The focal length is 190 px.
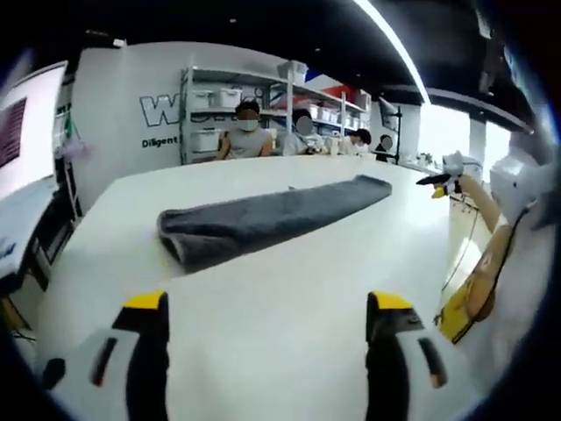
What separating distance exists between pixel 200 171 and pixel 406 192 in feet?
3.060

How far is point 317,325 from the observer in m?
0.152

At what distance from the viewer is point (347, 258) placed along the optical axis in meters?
0.253

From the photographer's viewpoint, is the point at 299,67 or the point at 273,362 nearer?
the point at 273,362

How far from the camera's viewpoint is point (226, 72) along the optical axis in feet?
6.130

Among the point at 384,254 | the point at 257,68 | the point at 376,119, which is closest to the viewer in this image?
the point at 384,254

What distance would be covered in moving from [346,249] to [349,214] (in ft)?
0.467

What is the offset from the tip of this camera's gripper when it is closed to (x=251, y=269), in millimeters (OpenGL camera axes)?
(-30, -25, -107)

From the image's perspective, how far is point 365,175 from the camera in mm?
727

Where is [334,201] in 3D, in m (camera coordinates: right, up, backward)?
(0.142, 0.025, -0.436)

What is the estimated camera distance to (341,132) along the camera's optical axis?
383.1 cm

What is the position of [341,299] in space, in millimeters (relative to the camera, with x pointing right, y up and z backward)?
(73, -98, -181)

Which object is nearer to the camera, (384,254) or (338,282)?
(338,282)

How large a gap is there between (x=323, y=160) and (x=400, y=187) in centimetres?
67.2

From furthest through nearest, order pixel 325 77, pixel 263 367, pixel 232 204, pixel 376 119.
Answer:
pixel 376 119, pixel 325 77, pixel 232 204, pixel 263 367

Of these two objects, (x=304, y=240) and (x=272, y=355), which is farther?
(x=304, y=240)

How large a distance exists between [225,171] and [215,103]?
1.668 meters

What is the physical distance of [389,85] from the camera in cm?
359.9

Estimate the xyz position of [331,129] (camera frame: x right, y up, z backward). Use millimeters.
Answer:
(1266, 1868, -3793)

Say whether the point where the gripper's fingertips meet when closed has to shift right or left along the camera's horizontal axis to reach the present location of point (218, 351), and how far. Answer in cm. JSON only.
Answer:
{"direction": "left", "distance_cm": 4.7}

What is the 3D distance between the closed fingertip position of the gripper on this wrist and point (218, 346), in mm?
84

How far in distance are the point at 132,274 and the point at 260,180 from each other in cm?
54.4

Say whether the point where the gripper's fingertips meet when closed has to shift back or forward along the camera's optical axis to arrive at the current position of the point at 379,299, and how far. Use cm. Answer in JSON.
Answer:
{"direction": "back", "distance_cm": 4.0}

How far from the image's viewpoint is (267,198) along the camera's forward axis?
426 millimetres

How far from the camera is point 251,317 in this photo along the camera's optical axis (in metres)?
0.161

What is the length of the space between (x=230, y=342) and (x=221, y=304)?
48 mm

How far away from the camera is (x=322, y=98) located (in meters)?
3.242
